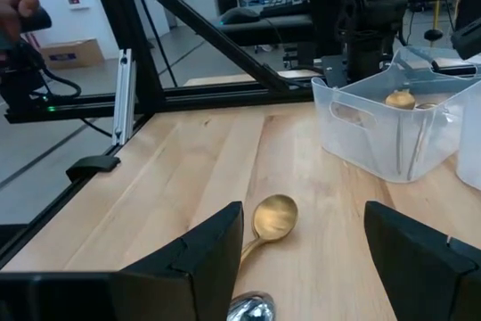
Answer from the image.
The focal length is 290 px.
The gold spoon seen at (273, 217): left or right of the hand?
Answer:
left
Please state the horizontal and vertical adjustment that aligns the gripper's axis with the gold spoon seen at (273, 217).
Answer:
left 1.6 centimeters and down 6.7 centimeters
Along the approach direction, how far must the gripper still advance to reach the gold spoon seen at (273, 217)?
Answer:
10.6 centimeters
